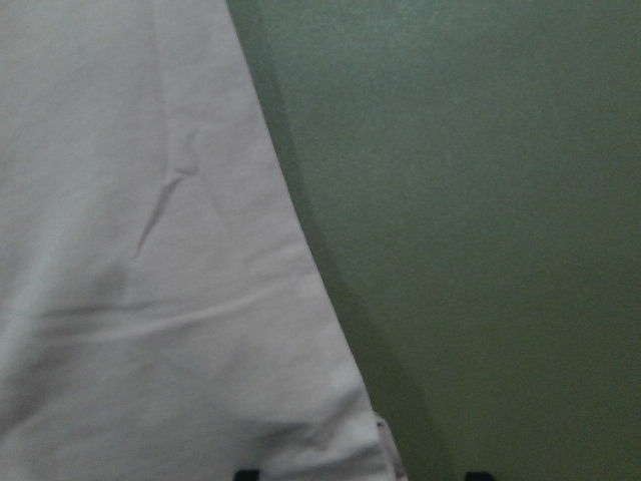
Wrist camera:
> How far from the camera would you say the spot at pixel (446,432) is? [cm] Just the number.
14.1
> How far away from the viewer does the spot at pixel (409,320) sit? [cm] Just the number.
14.3
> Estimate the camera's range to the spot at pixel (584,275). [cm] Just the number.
14.2
